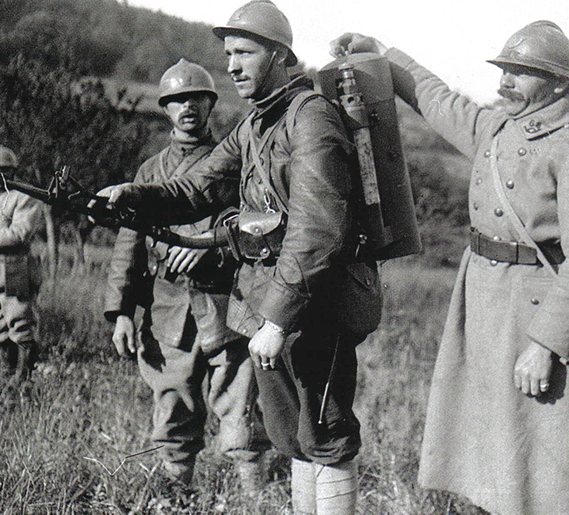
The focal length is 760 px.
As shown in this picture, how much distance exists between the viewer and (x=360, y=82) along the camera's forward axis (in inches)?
121

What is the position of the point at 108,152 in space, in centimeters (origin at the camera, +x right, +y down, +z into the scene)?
(-177, -106, 773)

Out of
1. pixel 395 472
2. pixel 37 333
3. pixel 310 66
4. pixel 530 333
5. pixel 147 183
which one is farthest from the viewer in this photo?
pixel 310 66

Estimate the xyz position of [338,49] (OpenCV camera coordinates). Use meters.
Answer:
(0.24, -0.91, 3.33)

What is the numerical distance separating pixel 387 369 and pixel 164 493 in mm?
3245

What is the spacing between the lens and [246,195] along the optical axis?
10.3 ft

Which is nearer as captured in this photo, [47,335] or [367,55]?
[367,55]

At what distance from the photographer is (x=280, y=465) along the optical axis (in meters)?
4.35

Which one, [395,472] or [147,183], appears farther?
[395,472]

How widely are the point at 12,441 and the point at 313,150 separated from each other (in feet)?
7.42

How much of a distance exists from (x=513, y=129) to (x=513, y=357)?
2.83 feet

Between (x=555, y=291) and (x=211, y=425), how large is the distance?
8.91ft

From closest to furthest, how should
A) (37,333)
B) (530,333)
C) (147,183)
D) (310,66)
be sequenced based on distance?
(530,333), (147,183), (37,333), (310,66)

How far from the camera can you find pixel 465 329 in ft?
10.1

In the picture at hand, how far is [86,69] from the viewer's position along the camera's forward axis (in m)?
8.13

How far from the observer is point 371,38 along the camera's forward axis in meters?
3.39

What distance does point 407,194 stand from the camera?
123 inches

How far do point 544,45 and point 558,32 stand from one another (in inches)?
4.3

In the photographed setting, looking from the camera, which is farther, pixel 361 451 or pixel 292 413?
pixel 361 451

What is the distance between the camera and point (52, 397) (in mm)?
4799

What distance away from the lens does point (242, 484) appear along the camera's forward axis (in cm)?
386

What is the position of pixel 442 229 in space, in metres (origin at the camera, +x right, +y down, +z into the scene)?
(2.67, -0.47, 12.83)

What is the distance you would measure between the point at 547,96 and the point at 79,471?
266 centimetres
